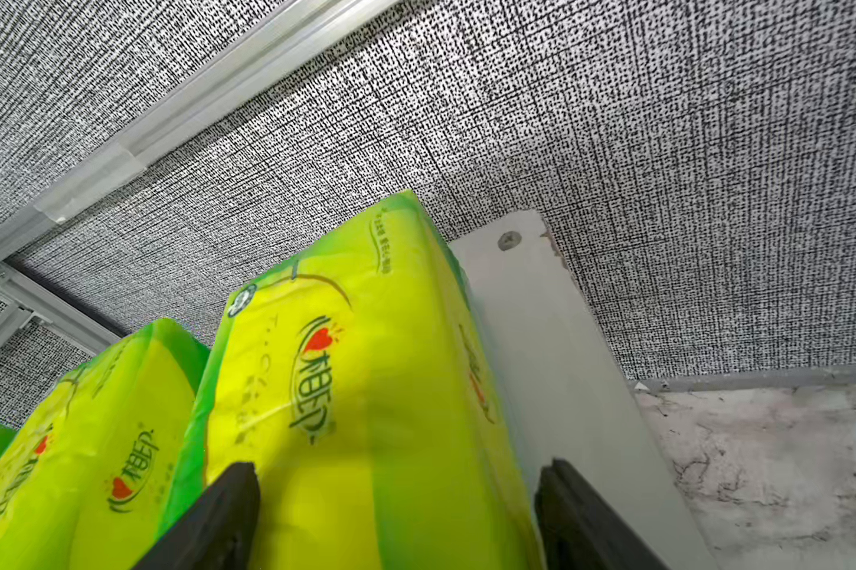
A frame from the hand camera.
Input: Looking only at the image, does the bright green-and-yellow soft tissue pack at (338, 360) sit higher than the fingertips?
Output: Yes.
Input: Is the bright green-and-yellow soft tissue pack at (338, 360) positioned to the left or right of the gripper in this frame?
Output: Left.
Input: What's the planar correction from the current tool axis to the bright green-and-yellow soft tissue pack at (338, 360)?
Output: Left 1.6cm, up 2.0cm.
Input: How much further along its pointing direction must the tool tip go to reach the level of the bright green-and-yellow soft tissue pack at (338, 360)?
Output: 1.9cm.
